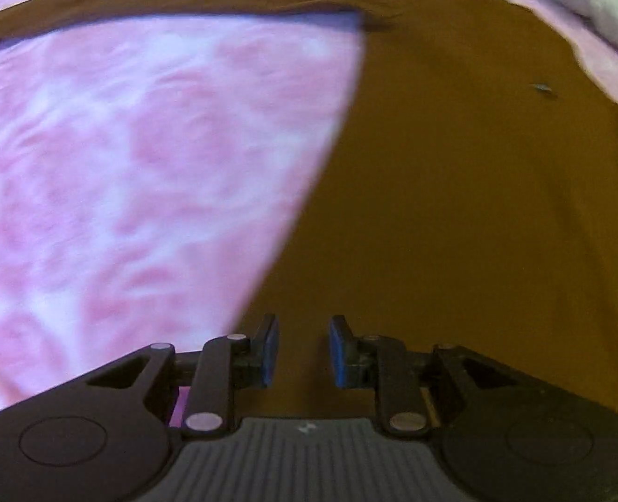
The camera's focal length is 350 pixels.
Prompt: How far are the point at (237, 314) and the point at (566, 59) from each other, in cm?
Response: approx. 51.9 centimeters

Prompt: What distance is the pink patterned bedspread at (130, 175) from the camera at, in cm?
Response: approx. 18.9 centimeters

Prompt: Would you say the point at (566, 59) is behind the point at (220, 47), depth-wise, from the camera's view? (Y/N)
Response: Y

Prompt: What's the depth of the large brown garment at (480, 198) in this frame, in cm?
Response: approx. 22.5 centimeters

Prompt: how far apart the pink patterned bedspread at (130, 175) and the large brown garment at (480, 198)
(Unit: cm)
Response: approx. 23.4 centimeters

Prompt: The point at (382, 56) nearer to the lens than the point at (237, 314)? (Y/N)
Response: N

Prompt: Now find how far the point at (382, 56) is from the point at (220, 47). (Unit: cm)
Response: approx. 13.1 centimeters

